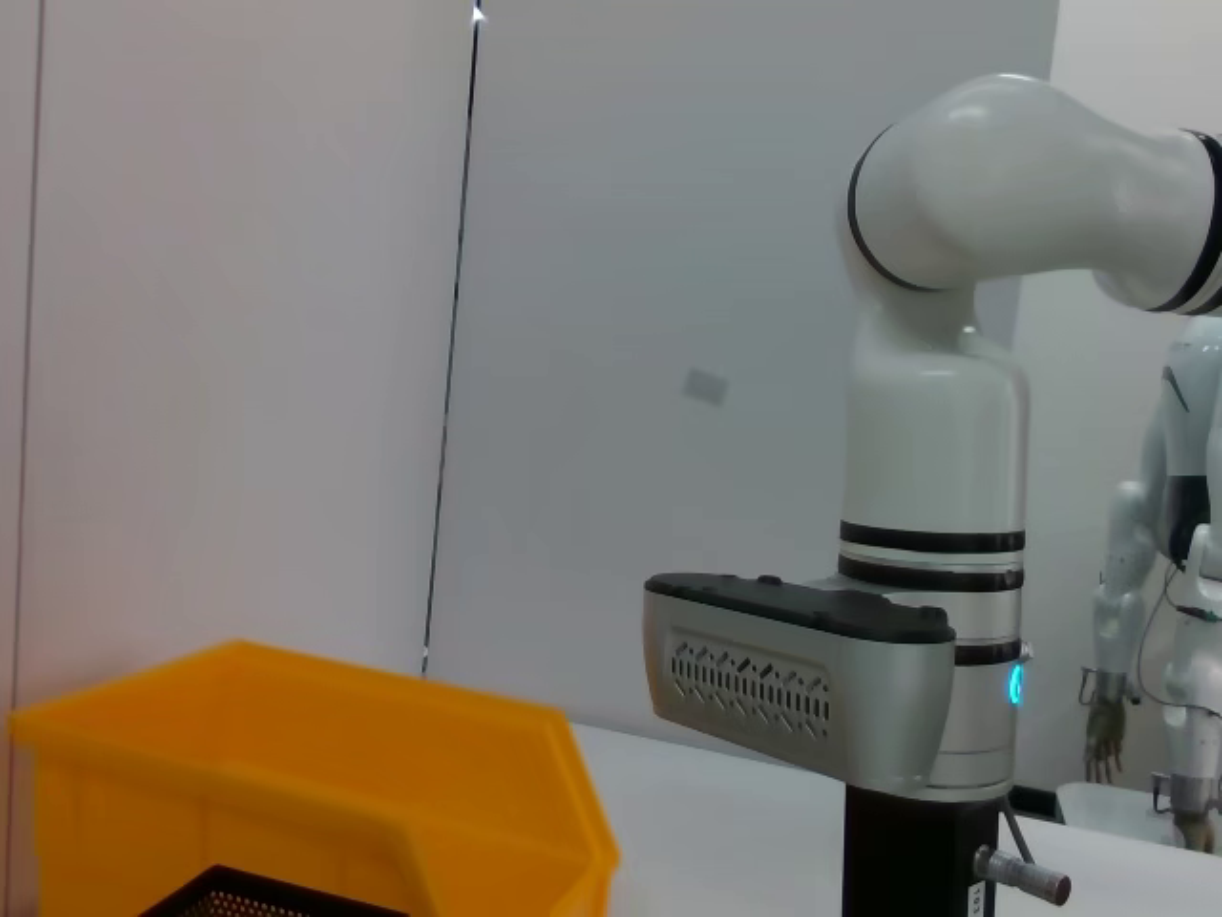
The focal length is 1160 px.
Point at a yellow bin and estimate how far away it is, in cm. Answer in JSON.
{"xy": [417, 797], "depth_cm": 54.7}
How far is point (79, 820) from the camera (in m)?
0.460
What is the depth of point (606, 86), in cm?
83.1
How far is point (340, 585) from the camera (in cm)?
77.0
